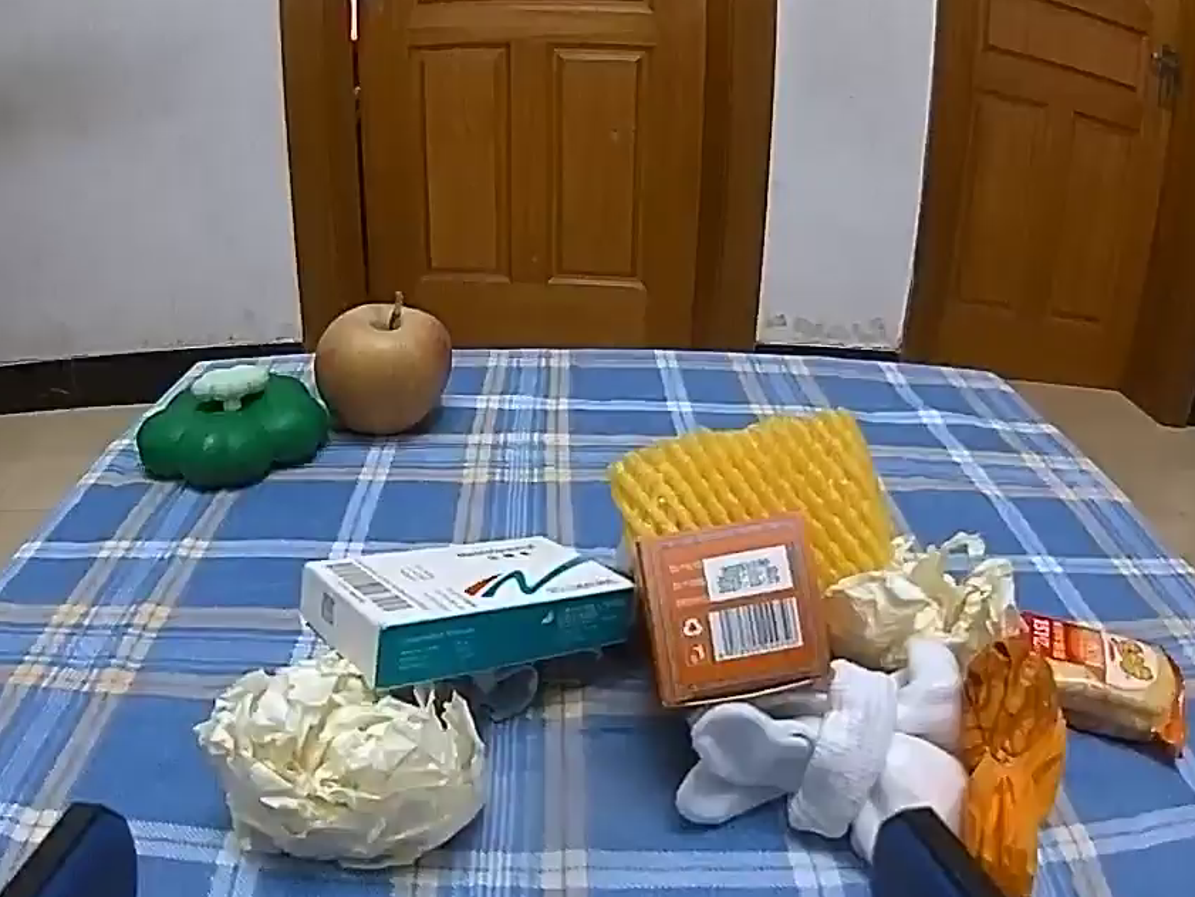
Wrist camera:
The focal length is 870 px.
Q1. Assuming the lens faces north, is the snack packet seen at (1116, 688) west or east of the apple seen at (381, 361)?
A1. east

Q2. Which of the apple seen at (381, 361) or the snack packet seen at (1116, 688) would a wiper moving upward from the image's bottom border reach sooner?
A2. the snack packet

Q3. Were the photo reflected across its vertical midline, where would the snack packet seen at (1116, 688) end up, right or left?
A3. left

